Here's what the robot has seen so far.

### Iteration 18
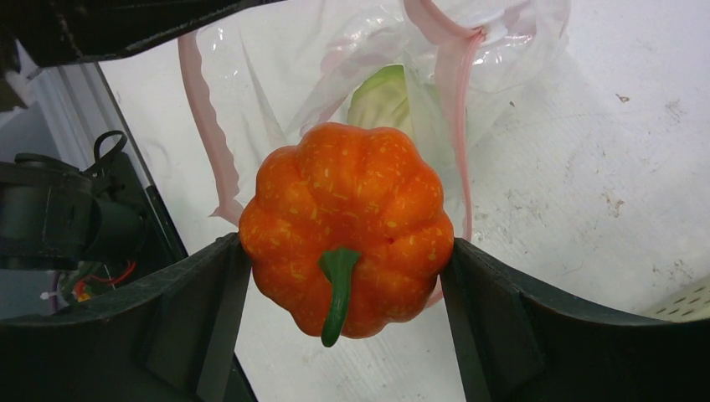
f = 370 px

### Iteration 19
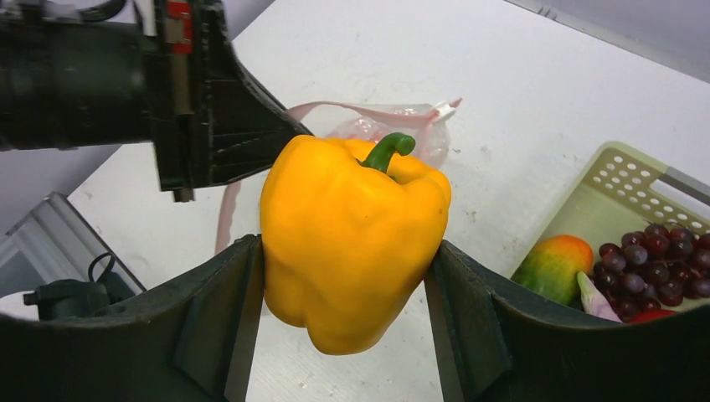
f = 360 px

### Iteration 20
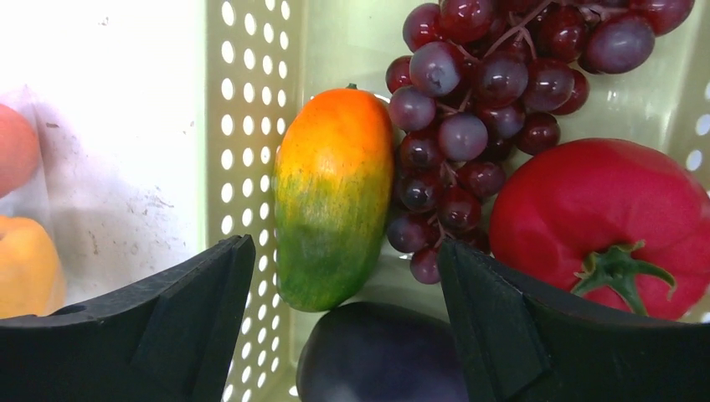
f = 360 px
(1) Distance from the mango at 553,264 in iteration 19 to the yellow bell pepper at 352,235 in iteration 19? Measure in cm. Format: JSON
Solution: {"answer_cm": 34.0}
